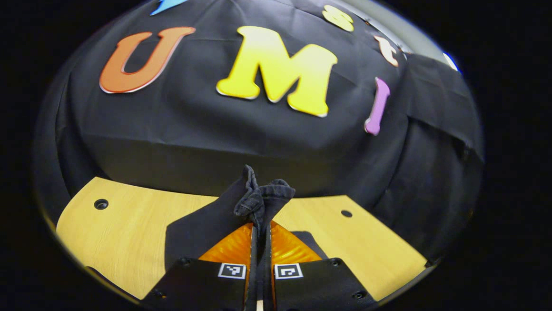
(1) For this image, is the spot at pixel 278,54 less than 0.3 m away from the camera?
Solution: no
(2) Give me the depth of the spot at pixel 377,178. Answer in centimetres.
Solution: 69.3 cm
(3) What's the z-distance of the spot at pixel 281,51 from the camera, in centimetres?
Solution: 35.4 cm
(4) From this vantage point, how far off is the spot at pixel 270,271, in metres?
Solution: 0.065 m
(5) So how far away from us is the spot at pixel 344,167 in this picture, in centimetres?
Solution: 58.4 cm
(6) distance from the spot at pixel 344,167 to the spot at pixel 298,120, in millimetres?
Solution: 313 mm
